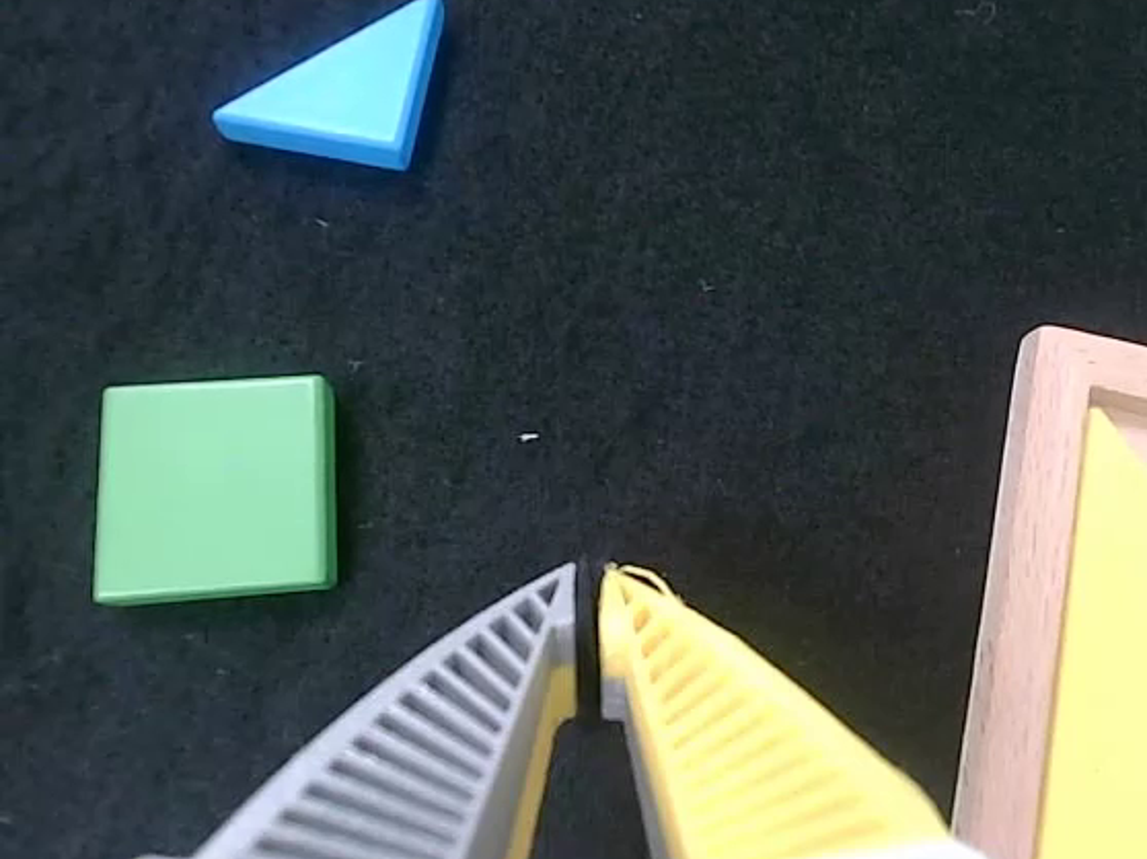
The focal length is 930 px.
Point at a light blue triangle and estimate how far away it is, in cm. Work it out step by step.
Location: (340, 93)
Endpoints: (322, 51), (388, 170)
Apparent size = sqrt((388 - 322)^2 + (170 - 51)^2) = 136 px
True size: about 2.5 cm
Depth = focal length * true size / apparent size = 930 * 2.5 / 136 = 17.1 cm
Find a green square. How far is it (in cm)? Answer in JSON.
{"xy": [216, 490], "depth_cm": 15.1}
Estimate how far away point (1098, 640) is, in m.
0.161
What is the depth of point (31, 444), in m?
0.160
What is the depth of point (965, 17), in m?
0.189
